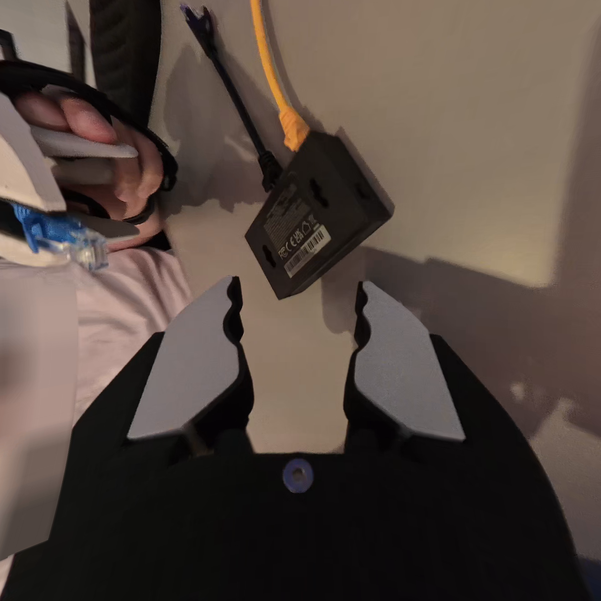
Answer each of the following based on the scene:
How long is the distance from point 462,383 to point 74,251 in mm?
128

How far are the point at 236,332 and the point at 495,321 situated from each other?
0.11 meters

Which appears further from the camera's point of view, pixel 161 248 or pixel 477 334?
pixel 161 248

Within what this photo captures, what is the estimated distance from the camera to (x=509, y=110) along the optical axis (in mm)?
89

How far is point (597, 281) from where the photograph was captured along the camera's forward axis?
8.6 centimetres

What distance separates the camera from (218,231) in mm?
244

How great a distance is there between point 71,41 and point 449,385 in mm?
2323

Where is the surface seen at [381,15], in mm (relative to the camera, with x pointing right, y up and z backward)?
(35, 121, -108)

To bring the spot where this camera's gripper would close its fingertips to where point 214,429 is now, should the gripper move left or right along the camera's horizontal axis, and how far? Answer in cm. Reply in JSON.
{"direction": "left", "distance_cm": 2.2}

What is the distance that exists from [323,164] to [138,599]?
140 mm

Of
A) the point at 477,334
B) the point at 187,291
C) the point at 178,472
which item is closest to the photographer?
the point at 178,472

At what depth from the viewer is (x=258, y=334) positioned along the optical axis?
243mm

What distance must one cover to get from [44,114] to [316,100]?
0.13 metres

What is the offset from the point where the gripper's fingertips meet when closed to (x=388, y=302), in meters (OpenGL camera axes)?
(0.038, -0.011, 0.036)

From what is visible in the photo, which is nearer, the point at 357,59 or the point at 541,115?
the point at 541,115

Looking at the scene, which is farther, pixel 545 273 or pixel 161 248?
pixel 161 248

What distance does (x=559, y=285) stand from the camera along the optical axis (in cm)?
9.2

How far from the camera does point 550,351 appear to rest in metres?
0.10

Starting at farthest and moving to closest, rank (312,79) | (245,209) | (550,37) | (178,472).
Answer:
(245,209) → (312,79) → (550,37) → (178,472)

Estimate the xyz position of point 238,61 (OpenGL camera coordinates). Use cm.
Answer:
(-4.2, 16.2, -17.0)

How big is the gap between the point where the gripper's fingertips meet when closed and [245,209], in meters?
0.10

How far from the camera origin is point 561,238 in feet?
0.29

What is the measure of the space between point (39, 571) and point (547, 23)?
179mm

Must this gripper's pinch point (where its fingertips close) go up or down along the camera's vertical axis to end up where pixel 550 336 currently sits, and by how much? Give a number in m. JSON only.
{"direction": "down", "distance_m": 0.024}

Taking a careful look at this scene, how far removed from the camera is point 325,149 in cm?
12.1

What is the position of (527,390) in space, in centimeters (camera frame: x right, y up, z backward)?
(9.7, -3.8, -10.7)

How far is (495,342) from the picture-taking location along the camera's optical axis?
111 millimetres
